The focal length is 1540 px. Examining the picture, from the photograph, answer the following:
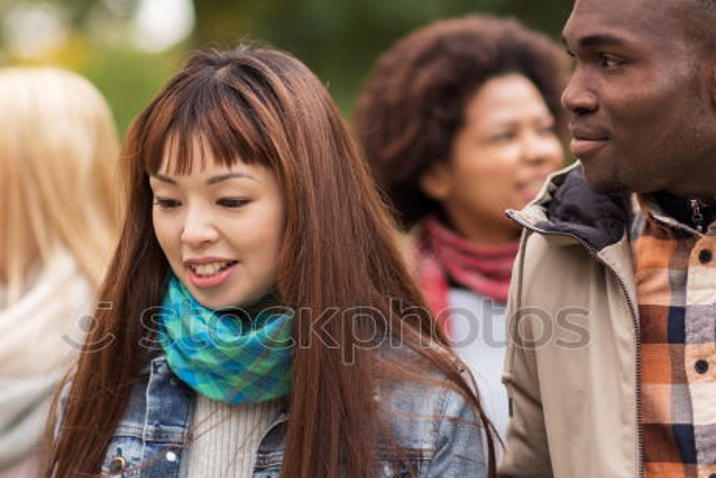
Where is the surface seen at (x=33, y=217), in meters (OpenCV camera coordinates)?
(-0.83, -0.05, 3.94)

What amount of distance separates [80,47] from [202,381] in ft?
58.2

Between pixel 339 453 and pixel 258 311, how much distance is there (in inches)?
12.3

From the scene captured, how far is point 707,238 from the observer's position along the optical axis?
2519 mm

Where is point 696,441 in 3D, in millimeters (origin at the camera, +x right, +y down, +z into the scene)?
(543, 324, 2471)

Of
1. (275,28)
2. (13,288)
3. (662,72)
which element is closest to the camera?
(662,72)

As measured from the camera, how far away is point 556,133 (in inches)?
178

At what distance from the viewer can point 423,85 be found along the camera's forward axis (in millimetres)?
4106

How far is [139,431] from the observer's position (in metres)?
2.73

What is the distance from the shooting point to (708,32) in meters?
2.45

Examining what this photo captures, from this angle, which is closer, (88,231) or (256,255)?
(256,255)

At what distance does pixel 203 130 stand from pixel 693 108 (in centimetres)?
83

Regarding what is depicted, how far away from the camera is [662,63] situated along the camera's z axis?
2.44m

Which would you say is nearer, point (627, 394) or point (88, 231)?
point (627, 394)

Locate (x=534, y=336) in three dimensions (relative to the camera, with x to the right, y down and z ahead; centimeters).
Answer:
(31, 17, 271)

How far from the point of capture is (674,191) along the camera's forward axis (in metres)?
2.53

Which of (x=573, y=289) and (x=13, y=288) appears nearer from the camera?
(x=573, y=289)

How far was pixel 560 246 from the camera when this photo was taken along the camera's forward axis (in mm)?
2698

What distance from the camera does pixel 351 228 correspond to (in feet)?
9.01

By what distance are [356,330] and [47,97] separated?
1628 millimetres

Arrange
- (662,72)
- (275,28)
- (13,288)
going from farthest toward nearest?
1. (275,28)
2. (13,288)
3. (662,72)

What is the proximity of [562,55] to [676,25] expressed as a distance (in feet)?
6.05

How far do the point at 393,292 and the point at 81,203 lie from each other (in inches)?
56.1
